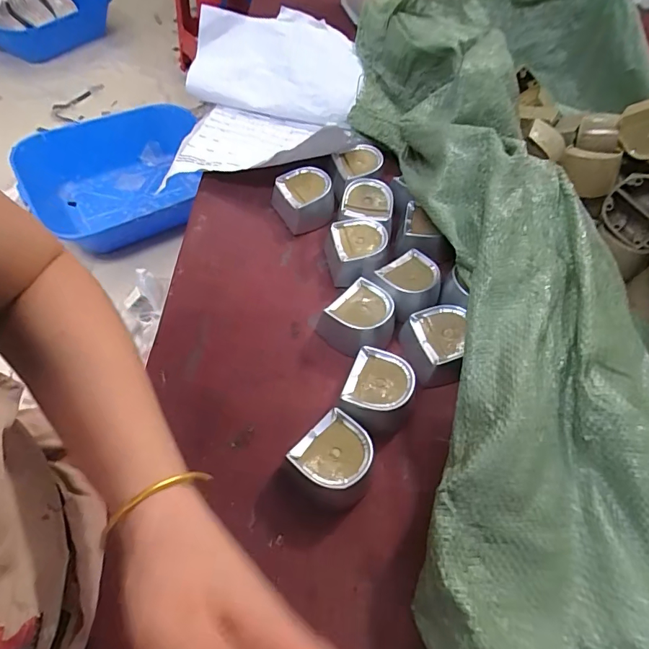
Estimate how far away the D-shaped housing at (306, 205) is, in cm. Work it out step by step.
Edge pixels: (303, 166), (303, 234)
Real size ≈ 7.9 cm
Size in pixels = 234 - 166 = 68 px
Focal length ≈ 440 px
Depth = focal length * real size / size in pixels = 440 * 7.9 / 68 = 51.1 cm
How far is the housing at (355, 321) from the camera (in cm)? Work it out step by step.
Edge pixels: (335, 349), (389, 295)
Real size ≈ 7.3 cm
Size in pixels = sqrt((389 - 335)^2 + (349 - 295)^2) = 76 px
Depth = focal length * real size / size in pixels = 440 * 7.3 / 76 = 42.3 cm
